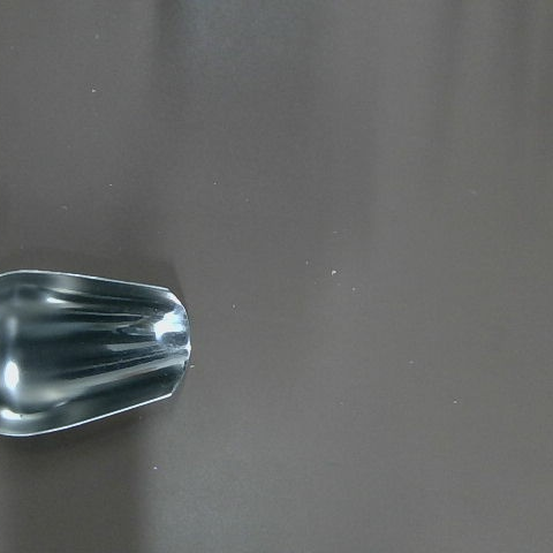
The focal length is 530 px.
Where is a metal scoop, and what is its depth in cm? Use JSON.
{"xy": [42, 351], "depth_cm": 33.4}
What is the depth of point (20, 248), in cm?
35.4
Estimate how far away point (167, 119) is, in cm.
35.8
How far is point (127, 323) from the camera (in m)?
0.343
